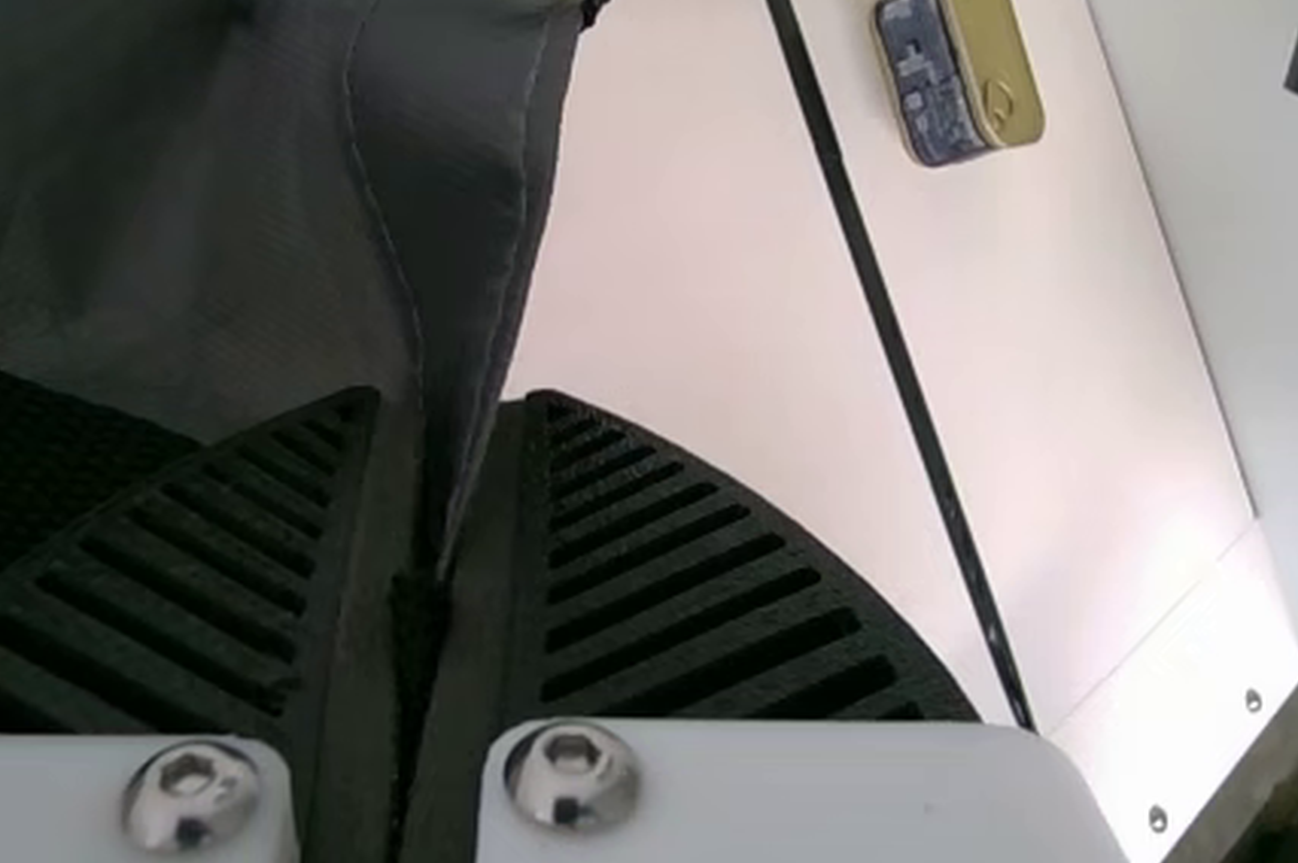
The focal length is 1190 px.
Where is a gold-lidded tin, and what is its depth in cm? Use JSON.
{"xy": [949, 47], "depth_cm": 58.1}
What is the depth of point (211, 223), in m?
0.282
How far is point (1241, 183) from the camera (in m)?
0.732
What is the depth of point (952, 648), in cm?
56.7
